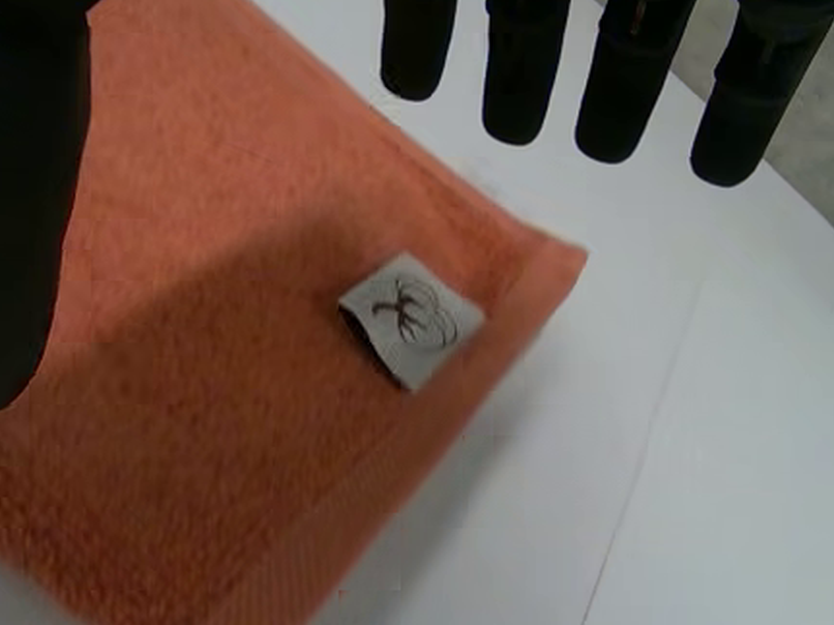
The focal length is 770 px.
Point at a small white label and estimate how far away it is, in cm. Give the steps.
Position in the image: (413, 318)
Edge pixels: (369, 276), (447, 354)
Span in pixels = sqrt((447 - 369)^2 + (354 - 276)^2) = 110 px
Real span ≈ 3.5 cm
Depth = focal length * real span / span in pixels = 770 * 3.5 / 110 = 24.5 cm
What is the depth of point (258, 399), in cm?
19.8
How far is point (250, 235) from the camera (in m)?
0.230
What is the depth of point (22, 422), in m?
0.162
